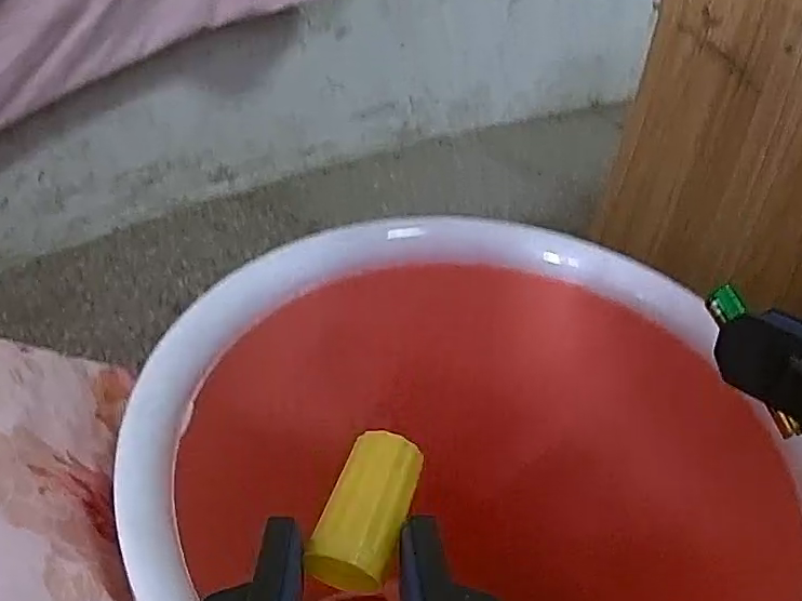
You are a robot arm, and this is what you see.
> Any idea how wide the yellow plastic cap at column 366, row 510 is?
0.013 m.
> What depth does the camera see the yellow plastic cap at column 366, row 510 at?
0.110 m.
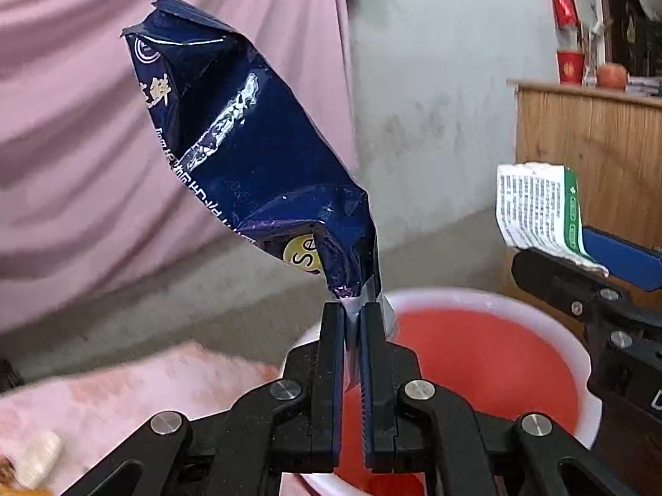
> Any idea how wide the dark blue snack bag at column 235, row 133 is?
0.038 m.
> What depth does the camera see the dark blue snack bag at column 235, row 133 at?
0.096 m.
